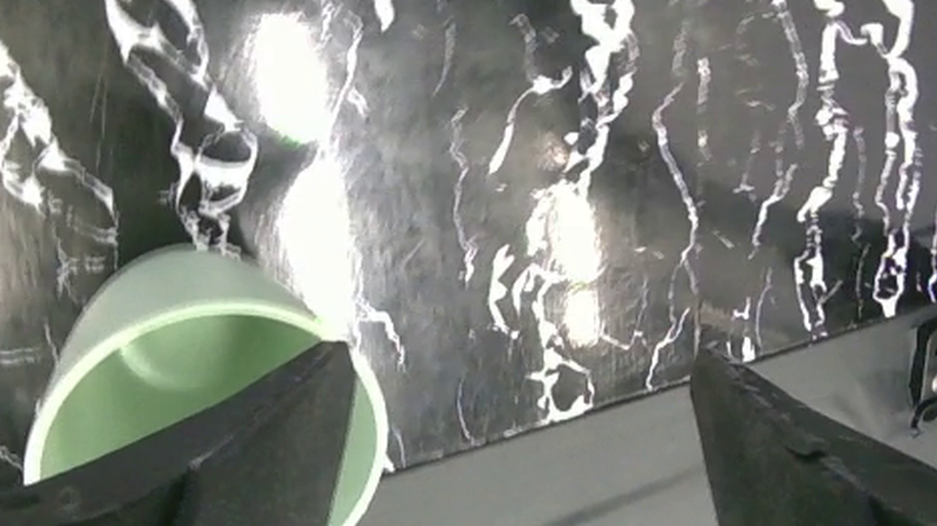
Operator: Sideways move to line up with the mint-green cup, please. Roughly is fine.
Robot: left by 4 inches
